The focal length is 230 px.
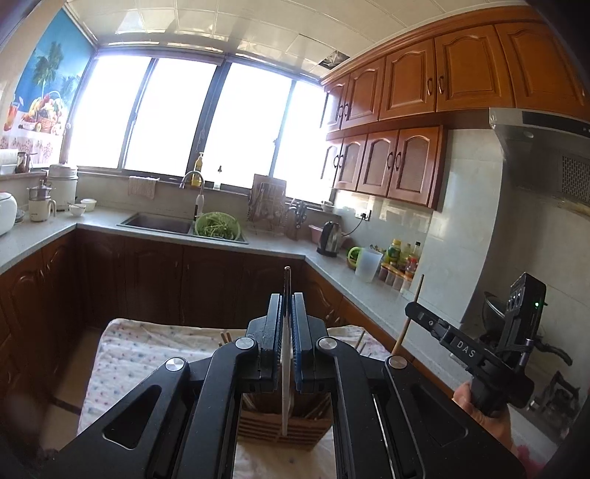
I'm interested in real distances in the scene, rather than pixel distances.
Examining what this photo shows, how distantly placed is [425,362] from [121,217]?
5.816ft

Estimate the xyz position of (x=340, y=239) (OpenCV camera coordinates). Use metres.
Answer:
(0.394, -0.015, 1.543)

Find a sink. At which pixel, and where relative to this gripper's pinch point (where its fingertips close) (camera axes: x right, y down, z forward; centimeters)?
(159, 223), offset (-87.5, -16.4, 130.1)

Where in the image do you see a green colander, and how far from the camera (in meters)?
[218,228], 1.461 meters

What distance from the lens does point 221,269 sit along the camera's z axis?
4.204 feet

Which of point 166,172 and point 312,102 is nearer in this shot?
point 166,172

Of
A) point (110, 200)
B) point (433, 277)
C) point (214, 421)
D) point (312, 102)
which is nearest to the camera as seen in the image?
point (214, 421)

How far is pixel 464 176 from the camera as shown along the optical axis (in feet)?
2.493

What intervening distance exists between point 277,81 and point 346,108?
806 mm

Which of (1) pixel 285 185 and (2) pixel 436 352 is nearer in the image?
(2) pixel 436 352

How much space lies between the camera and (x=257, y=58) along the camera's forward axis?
156.1 centimetres

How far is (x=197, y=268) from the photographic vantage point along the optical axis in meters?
1.234

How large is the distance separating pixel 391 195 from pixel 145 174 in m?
1.834

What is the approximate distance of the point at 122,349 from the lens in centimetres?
39.0

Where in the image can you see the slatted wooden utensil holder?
(276, 427)

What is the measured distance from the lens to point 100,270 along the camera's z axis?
1.026 m

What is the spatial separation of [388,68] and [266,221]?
1.396 meters

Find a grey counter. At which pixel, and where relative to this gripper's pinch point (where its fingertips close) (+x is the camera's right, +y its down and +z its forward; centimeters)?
(111,228), offset (-95.8, -10.6, 86.9)

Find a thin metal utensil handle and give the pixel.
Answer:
(285, 369)

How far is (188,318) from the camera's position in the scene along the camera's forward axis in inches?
51.01

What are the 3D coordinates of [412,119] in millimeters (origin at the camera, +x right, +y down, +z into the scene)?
(666, -632, 918)

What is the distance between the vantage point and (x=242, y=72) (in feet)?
5.368

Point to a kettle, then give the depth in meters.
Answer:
(328, 240), 1.519 meters
